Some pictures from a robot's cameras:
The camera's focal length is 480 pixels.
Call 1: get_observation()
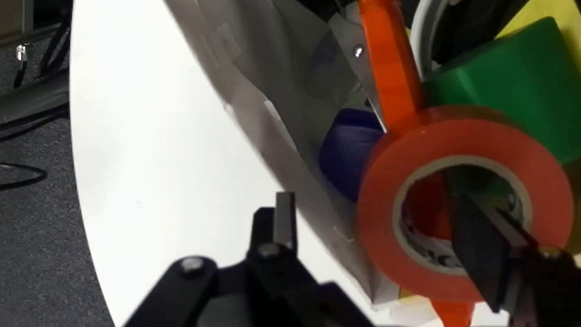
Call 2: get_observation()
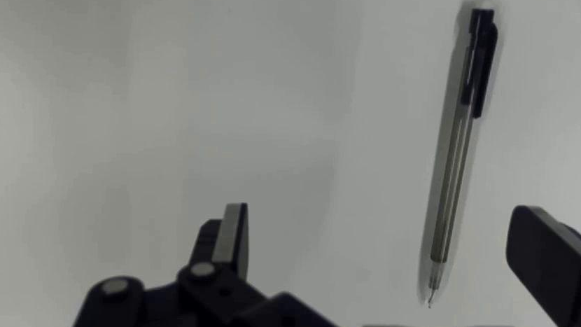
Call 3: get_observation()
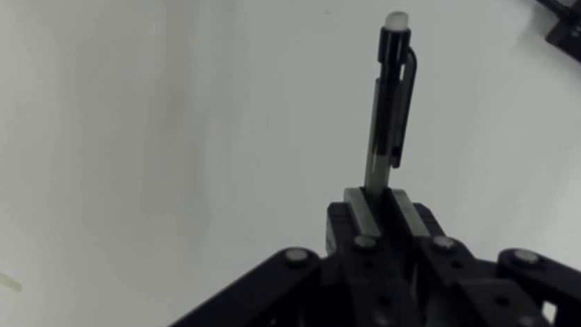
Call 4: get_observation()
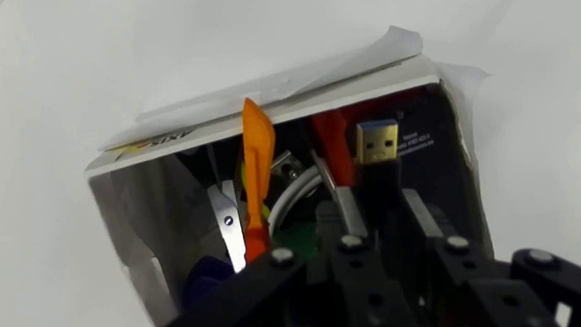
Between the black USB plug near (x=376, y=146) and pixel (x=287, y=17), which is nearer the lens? The black USB plug near (x=376, y=146)
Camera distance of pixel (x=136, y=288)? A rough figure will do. Approximately 258 millimeters
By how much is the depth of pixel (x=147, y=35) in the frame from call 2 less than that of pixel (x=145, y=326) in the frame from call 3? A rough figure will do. 139 millimeters
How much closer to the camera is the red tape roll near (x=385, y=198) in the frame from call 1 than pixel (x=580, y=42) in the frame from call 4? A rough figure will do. 141 millimeters
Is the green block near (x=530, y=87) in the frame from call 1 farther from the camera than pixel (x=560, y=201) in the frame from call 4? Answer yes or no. No
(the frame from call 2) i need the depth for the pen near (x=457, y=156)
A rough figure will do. Approximately 219 millimeters
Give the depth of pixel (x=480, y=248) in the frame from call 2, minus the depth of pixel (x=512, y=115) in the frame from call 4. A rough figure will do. -82 millimeters
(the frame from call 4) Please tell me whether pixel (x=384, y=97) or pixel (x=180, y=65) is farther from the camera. Pixel (x=180, y=65)
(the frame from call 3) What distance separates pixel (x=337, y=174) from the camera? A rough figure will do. Approximately 280 millimeters
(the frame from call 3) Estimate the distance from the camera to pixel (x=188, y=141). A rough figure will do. Approximately 281 millimeters
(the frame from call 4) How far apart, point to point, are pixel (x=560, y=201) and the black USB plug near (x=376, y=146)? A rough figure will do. Approximately 250 millimeters
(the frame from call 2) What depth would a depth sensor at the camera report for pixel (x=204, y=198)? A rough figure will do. Approximately 241 millimeters
